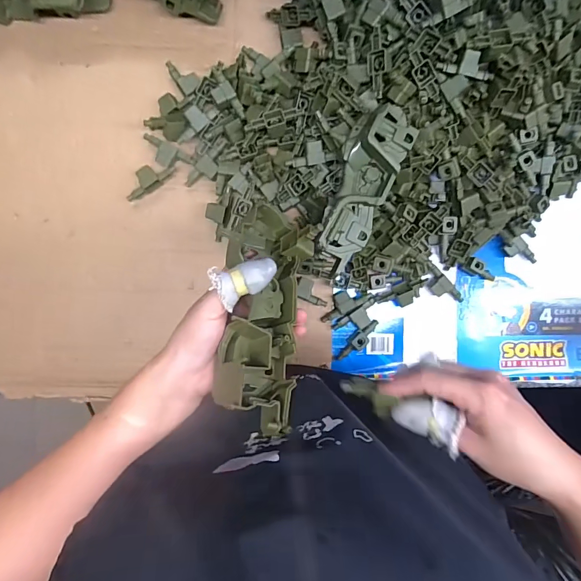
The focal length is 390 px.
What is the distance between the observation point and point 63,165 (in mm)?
481

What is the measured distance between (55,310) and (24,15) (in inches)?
14.16

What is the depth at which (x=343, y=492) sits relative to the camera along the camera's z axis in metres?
0.20

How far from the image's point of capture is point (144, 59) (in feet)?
1.58

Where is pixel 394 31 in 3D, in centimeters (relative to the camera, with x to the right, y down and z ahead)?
(11.3, -28.1, 42.5)

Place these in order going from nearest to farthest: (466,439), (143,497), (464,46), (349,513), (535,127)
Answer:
1. (349,513)
2. (143,497)
3. (466,439)
4. (464,46)
5. (535,127)

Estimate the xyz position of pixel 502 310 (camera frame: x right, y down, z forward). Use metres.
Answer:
(0.275, 0.026, 0.509)

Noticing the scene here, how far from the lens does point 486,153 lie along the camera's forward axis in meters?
0.46

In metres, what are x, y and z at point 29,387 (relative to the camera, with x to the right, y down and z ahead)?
(-0.326, 0.121, 0.490)

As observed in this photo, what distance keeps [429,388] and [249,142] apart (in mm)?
341

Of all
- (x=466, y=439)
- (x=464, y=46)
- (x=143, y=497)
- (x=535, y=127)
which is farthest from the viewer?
(x=535, y=127)

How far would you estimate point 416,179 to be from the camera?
46.4cm

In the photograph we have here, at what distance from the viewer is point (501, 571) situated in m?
0.18

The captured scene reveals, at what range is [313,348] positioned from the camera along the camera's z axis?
1.618 ft

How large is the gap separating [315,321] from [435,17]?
0.36 metres

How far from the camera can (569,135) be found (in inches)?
17.64

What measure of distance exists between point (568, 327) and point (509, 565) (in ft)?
1.37

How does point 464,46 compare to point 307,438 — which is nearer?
point 307,438

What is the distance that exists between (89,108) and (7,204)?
155 mm

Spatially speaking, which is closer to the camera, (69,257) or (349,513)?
(349,513)

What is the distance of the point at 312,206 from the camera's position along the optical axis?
46.2cm

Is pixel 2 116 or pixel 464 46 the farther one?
pixel 2 116

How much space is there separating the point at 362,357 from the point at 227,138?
32.1cm
